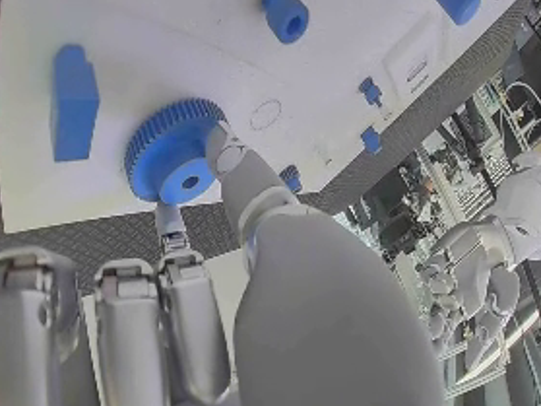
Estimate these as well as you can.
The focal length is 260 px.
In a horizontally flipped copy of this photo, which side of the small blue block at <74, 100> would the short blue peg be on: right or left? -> Left.
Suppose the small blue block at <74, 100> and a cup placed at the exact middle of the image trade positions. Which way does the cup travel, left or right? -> Left.
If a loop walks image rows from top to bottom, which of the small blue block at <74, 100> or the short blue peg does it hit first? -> The short blue peg.
